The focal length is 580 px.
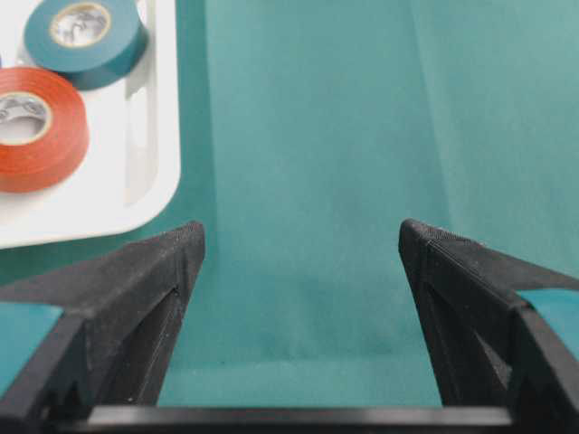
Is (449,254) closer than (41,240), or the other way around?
(449,254)

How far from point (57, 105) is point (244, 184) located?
0.116 meters

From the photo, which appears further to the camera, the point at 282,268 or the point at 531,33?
the point at 531,33

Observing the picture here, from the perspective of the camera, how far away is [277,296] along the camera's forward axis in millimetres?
292

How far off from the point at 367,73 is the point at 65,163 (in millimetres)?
184

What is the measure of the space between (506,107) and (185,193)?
0.190 meters

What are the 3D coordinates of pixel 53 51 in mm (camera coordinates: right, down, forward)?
(-136, -97, 346)

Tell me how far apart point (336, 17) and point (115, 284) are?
0.304 metres

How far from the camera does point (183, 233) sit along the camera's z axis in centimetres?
15.4

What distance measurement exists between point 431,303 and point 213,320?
0.530 feet

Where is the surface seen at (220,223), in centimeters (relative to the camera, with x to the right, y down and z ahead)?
(-3.2, 0.6, 31.2)

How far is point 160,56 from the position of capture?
310mm

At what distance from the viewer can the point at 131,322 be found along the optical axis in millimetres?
113

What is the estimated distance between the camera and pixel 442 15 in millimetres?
364

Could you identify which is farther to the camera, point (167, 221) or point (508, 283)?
point (167, 221)

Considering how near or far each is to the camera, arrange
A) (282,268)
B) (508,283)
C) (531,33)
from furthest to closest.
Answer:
(531,33) → (282,268) → (508,283)

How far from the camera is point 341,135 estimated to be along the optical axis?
13.04 inches

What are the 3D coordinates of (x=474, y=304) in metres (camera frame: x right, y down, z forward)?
(0.040, 0.018, 0.117)

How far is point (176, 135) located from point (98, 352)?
20.6 cm

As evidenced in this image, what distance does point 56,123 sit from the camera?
321mm

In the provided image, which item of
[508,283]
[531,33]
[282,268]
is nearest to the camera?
[508,283]

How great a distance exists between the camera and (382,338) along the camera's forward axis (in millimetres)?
278

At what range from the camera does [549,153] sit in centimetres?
31.5
